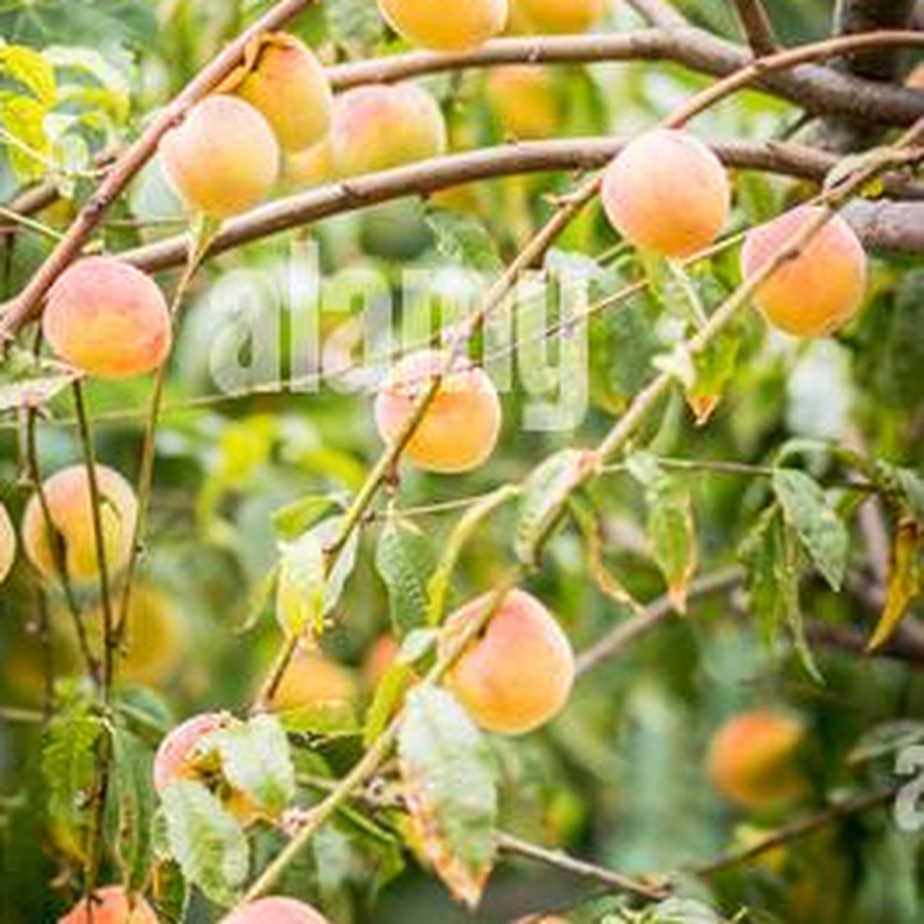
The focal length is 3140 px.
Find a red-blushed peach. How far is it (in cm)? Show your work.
Position in the image: (512, 663)
Edges: (505, 596), (523, 729)
Apparent size = sqrt((523 - 505)^2 + (729 - 596)^2) = 134 px
Actual size: about 5.7 cm
Depth = focal length * actual size / apparent size = 3140 * 5.7 / 134 = 133.6 cm
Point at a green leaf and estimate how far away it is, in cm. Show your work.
Position in the image: (449, 789)
Edges: (428, 687), (474, 904)
Apparent size = sqrt((474 - 428)^2 + (904 - 687)^2) = 222 px
Actual size: about 8.8 cm
Depth = focal length * actual size / apparent size = 3140 * 8.8 / 222 = 124.5 cm
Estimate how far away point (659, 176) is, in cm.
139.5
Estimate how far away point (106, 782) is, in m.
1.55
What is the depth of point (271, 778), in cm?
133.4
